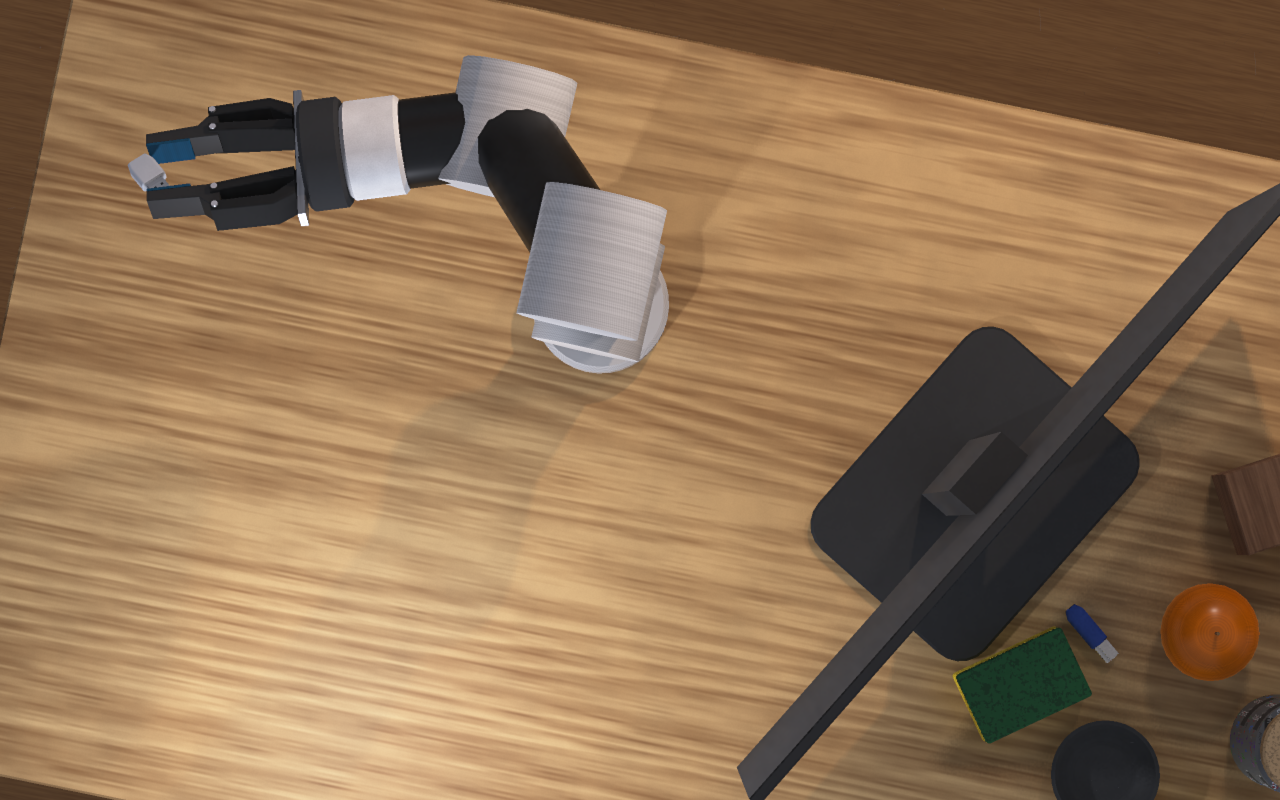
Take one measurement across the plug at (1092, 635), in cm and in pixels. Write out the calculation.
Physical size ~ 5.0 cm
Opposite edges: (1070, 608), (1112, 658)
Apparent size = sqrt((1112 - 1070)**2 + (658 - 608)**2) = 65 px
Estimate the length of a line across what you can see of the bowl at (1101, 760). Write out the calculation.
Physical size ~ 7.9 cm
Opposite edges: (1053, 760), (1157, 760)
Apparent size = 1157 - 1053 = 104 px
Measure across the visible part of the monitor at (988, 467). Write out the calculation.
Physical size ~ 16.9 cm
Opposite edges: (910, 399), (1076, 545)
Apparent size = sqrt((1076 - 910)**2 + (545 - 399)**2) = 221 px
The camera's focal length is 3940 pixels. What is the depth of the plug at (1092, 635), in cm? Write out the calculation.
Distance = focal length * physical size / apparent size = 3940 * 5.0 / 65 = 303.1 cm
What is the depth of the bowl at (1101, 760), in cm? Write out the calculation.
Distance = focal length * physical size / apparent size = 3940 * 7.9 / 104 = 299.3 cm
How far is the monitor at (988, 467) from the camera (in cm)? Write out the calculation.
Distance = focal length * physical size / apparent size = 3940 * 16.9 / 221 = 301.3 cm
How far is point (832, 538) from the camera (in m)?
3.011
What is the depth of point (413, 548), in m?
3.021
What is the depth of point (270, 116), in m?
2.708
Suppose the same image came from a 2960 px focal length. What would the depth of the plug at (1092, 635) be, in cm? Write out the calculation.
Distance = focal length * physical size / apparent size = 2960 * 5.0 / 65 = 227.7 cm
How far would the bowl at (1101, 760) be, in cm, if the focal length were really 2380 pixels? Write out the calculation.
Distance = focal length * physical size / apparent size = 2380 * 7.9 / 104 = 180.8 cm
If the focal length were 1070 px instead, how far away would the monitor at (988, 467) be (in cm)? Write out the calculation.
Distance = focal length * physical size / apparent size = 1070 * 16.9 / 221 = 81.8 cm
